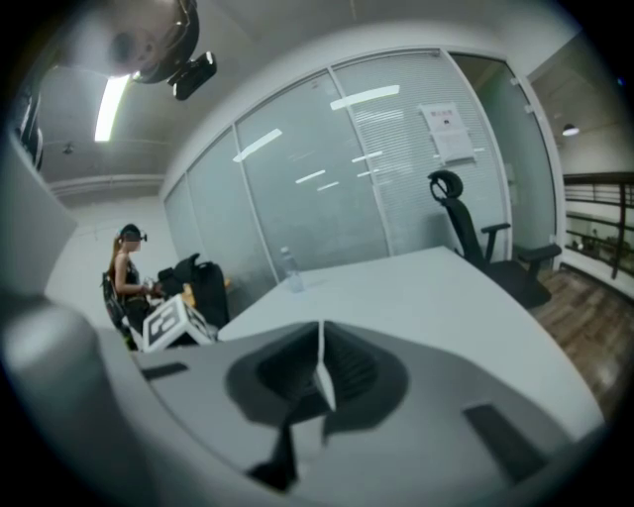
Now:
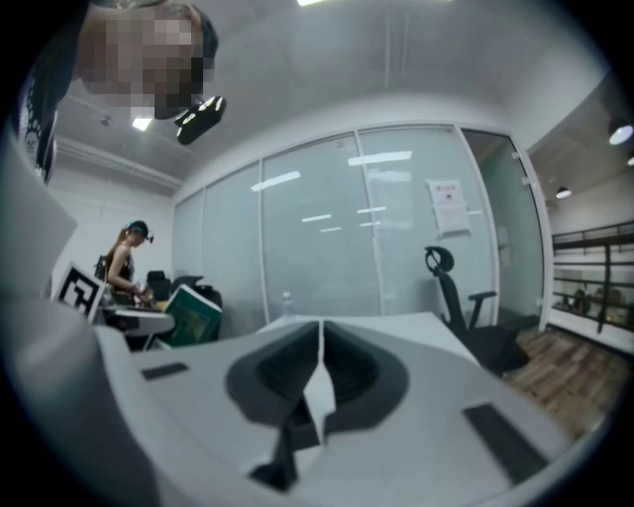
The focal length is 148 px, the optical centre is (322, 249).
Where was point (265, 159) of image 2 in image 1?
[238, 122]
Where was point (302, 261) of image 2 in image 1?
[300, 218]
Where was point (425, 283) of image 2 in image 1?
[433, 218]
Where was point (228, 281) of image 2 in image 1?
[234, 258]
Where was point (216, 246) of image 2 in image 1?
[212, 226]
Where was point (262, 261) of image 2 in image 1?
[259, 229]
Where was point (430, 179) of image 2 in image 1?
[422, 105]
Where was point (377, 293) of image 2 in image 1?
[384, 237]
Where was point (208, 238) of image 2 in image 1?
[203, 221]
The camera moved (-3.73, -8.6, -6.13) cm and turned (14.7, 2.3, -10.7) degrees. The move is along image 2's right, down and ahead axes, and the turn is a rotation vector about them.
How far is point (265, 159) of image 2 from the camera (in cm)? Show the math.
In image 1: (238, 122)
Lens distortion: too large to triangulate
Depth by eye ≈ 152.0 cm
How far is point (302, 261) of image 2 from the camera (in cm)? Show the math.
In image 1: (300, 218)
Lens distortion: small
Without the rotation = (300, 218) rotated by (-14.7, -2.3, 10.7) degrees = (297, 252)
Disparity in y = 252 − 261 = -9 px, too small to triangulate
Depth by eye ≈ 131.2 cm
